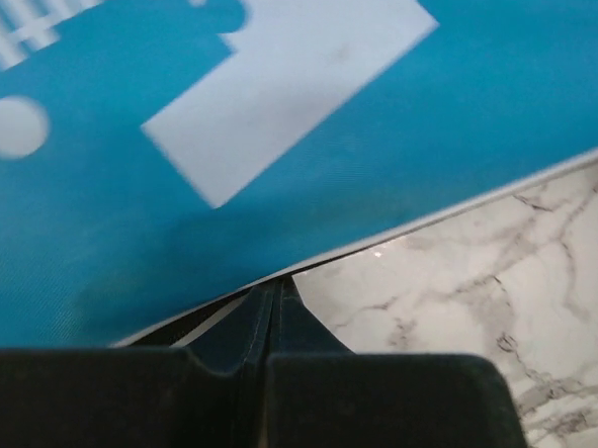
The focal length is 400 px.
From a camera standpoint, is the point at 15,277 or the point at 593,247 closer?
the point at 15,277

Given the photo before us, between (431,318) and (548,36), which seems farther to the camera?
(431,318)

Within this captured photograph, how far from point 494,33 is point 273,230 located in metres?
0.107

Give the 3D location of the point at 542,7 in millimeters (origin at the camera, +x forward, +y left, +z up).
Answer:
(148, -90, 80)

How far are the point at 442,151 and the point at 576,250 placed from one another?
11.4 cm

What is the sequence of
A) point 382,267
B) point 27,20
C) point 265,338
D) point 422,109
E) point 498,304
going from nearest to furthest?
point 265,338 < point 27,20 < point 422,109 < point 382,267 < point 498,304

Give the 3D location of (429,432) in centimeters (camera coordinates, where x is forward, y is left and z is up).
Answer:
(3.0, -1.0, -1.6)

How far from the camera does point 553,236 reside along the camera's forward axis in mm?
193

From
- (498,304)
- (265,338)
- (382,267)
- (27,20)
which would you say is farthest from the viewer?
(498,304)

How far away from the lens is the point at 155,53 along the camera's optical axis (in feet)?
0.396

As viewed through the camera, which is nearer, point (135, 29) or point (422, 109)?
point (135, 29)

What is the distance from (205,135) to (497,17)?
0.114 m

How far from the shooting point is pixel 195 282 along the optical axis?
0.131 m

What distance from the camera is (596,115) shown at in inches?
5.83

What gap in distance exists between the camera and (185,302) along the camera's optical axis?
13.2 centimetres

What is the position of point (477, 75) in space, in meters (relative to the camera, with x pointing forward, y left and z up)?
(0.141, -0.063, 0.053)

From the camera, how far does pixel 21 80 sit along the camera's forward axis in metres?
0.113

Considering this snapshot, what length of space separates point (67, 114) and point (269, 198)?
6.6 centimetres

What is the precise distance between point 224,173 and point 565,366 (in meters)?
0.209

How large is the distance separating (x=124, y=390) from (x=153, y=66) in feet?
0.370

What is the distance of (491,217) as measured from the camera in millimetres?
180

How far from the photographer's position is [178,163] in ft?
0.411

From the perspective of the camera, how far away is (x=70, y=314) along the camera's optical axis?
120 millimetres
